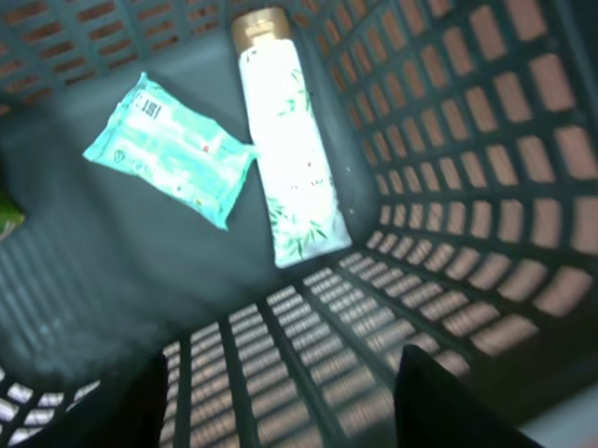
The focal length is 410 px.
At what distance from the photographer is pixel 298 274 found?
1.227 ft

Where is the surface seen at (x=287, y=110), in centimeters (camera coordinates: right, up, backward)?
(-1.0, 9.3, -33.0)

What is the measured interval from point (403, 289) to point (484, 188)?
0.265 feet

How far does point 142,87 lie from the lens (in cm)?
32.9

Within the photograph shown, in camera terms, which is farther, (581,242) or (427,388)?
(581,242)

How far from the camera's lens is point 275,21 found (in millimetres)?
326

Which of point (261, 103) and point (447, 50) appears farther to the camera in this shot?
point (261, 103)

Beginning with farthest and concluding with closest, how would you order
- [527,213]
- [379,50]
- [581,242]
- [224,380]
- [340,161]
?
[340,161] > [379,50] > [224,380] > [527,213] > [581,242]

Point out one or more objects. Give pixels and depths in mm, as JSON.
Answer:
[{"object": "gold cap", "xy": [262, 26], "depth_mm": 325}, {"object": "teal flat wipes packet", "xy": [167, 149], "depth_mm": 330}]

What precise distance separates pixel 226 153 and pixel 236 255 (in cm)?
9.2

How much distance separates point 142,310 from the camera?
350 millimetres

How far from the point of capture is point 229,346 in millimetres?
295

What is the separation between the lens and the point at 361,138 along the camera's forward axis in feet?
1.195

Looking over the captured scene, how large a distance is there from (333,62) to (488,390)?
0.279m

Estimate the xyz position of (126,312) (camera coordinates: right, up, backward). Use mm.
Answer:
(-152, -79, -347)

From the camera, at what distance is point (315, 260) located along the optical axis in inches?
14.72

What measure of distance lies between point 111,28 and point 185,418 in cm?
25.9

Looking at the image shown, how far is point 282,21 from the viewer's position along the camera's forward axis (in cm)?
32.8
